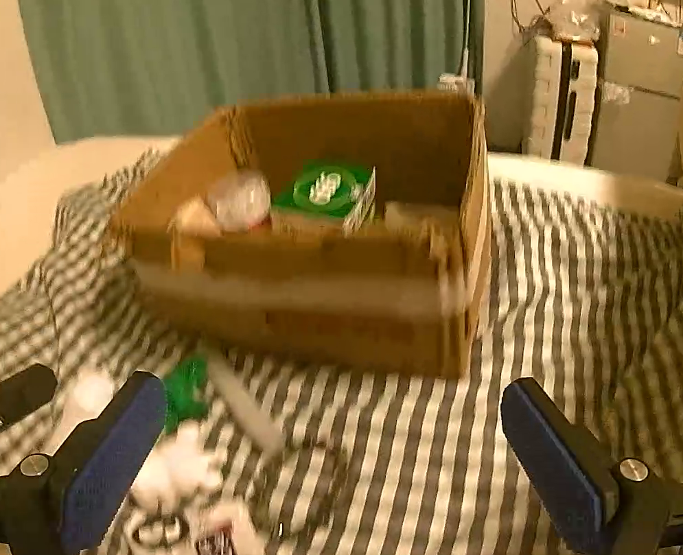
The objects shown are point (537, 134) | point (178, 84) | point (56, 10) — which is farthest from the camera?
point (537, 134)

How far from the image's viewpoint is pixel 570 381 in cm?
30.1

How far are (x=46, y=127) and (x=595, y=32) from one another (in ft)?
6.116

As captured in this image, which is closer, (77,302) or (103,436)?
(103,436)

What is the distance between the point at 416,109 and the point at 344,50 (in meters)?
1.946

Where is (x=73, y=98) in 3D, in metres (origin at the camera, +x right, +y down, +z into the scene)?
(-0.705, -0.464, 0.878)

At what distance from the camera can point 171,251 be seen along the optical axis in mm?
259

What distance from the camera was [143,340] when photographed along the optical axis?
382 mm

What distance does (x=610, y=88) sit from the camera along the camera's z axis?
4.236 ft

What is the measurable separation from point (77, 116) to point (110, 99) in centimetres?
13.1

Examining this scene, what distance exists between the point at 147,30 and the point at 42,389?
4.236ft

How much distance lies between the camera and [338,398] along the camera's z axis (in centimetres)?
32.2

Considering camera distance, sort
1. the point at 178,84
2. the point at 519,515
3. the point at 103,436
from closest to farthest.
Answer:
the point at 103,436 < the point at 519,515 < the point at 178,84

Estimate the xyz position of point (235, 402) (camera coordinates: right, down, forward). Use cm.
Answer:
(-8.3, 10.0, 31.9)

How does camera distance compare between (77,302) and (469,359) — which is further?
(77,302)

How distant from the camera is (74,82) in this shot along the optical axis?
0.864 meters

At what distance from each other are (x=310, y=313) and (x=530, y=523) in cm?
20.8

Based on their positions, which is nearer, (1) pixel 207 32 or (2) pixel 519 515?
(2) pixel 519 515

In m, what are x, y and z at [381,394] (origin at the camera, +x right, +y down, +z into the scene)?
(0.031, 0.091, 0.318)

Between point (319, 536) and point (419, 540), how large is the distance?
6.6cm

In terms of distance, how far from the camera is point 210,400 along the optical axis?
33.0cm

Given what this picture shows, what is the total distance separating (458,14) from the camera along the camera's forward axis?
171.3 cm

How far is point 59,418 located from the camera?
29.4cm
